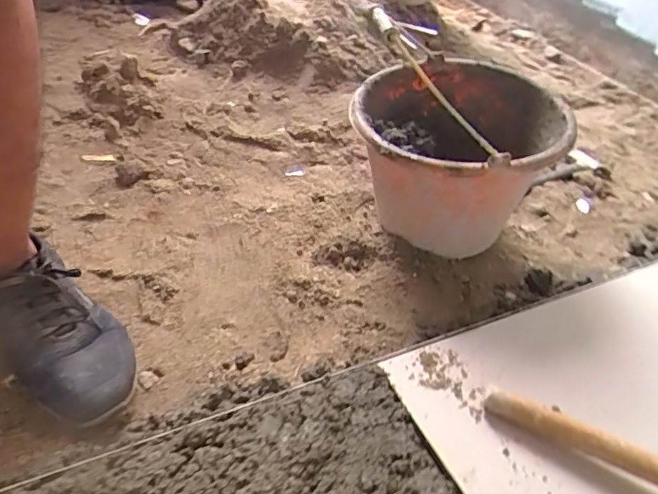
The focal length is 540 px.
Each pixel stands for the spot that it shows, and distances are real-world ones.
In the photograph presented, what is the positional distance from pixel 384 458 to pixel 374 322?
0.20 m

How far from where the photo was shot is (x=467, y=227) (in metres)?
0.69

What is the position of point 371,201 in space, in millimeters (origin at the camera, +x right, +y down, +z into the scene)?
(66, -71, 839)

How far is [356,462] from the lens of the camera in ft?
1.59

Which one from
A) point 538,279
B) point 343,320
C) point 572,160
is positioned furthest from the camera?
point 572,160

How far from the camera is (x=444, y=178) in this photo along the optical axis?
0.62 meters

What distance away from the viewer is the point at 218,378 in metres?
0.58

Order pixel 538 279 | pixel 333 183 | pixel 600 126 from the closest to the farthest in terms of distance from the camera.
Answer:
pixel 538 279 < pixel 333 183 < pixel 600 126

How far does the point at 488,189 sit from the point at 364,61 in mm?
541

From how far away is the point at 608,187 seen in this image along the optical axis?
3.117ft

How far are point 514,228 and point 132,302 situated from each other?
0.56 m

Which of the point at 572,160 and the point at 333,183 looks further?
the point at 572,160

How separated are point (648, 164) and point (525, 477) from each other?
79.6 centimetres

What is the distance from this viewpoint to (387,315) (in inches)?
26.67

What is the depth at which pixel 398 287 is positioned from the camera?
0.71 metres

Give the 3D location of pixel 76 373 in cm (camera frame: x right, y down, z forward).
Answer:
(-24.3, 12.2, 51.6)

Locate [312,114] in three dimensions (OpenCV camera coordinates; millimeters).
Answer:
(-29, -234, 961)

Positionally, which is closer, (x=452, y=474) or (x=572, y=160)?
(x=452, y=474)

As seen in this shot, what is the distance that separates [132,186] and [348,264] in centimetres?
34.9

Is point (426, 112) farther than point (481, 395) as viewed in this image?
Yes

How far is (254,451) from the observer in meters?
0.48

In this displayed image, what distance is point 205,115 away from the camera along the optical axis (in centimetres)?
92.5

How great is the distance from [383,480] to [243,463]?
0.409ft
